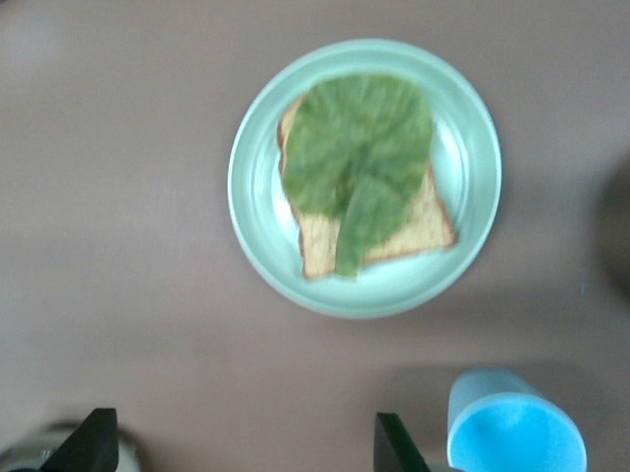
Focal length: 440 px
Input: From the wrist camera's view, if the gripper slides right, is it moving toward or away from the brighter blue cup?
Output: toward
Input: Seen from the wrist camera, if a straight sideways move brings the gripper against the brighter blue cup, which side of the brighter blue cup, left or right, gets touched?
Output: left
